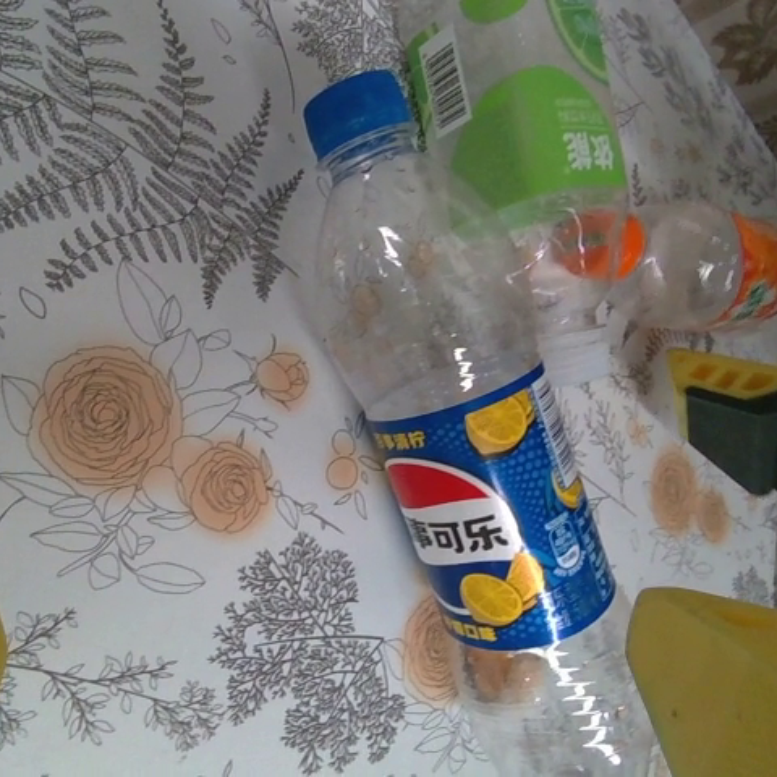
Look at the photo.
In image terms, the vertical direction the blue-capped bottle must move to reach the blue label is down.
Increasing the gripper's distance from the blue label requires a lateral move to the left.
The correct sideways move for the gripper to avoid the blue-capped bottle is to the left.
